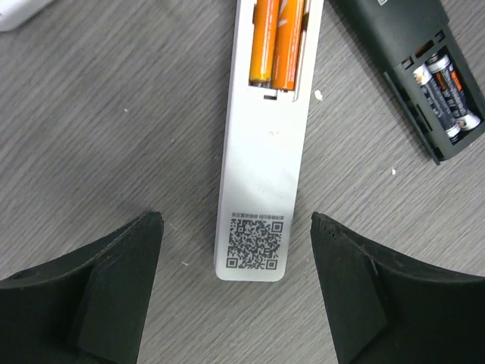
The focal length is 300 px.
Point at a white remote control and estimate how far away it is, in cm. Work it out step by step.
Position in the image: (261, 159)
Opposite edges: (225, 135), (303, 143)
Apparent size = √((303 - 225)² + (143 - 135)²) = 78 px
Actual size ≈ 3.6 cm
Depth = focal length · actual size / apparent size = 300 · 3.6 / 78 = 13.8 cm
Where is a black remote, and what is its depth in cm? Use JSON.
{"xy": [409, 45], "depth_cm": 14.0}
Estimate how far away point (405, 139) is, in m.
0.164
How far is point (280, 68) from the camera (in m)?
0.129
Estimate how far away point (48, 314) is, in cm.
6.1
